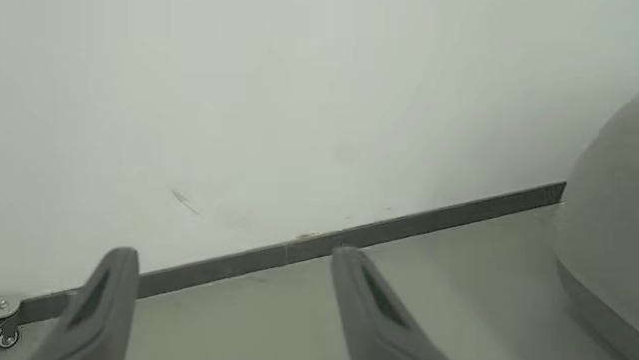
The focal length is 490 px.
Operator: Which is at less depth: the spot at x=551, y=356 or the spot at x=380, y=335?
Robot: spot at x=380, y=335
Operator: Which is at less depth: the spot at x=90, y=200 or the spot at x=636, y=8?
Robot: spot at x=90, y=200
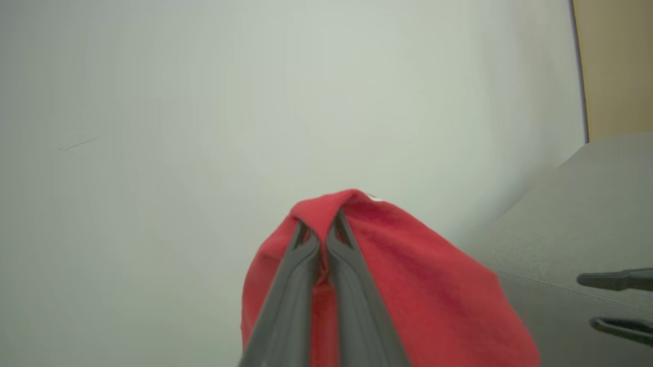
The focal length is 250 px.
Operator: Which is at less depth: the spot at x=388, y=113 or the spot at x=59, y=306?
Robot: spot at x=59, y=306
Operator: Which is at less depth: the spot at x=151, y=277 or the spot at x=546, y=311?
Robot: spot at x=546, y=311
